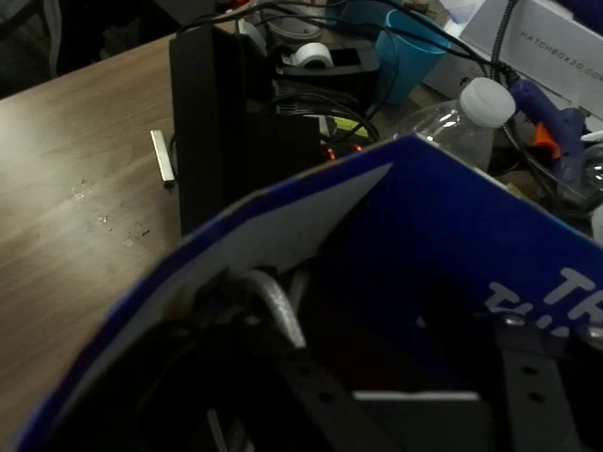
Query: How far does the camera sit from point (409, 55)?
Result: 19.6 inches
Query: does point (141, 136) sit closer to the lens than point (38, 259) does
Result: nope
Query: how far away is point (250, 39) from the camera in this shot
Result: 17.4 inches
Query: For this image, determine the depth of point (252, 110).
Result: 18.6 inches
Query: Is point (546, 42) out past 9 inches from the camera?
Result: yep
